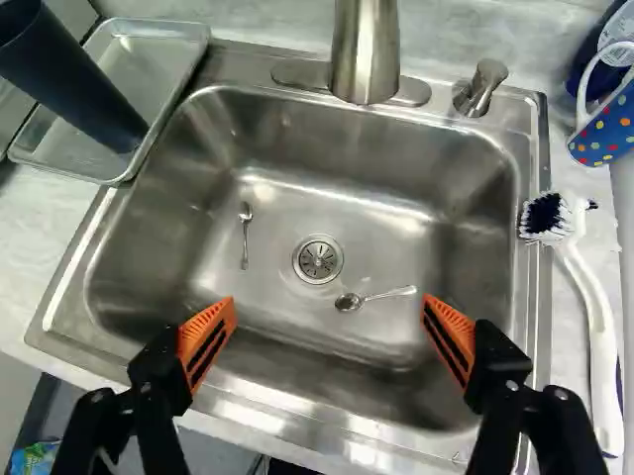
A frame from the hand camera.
- Not the length, the width: how wide is the drain? Answer in mm.
- Something like 116 mm.
- Which one's further back, the drain or the tall dark cup?
- I think the drain.
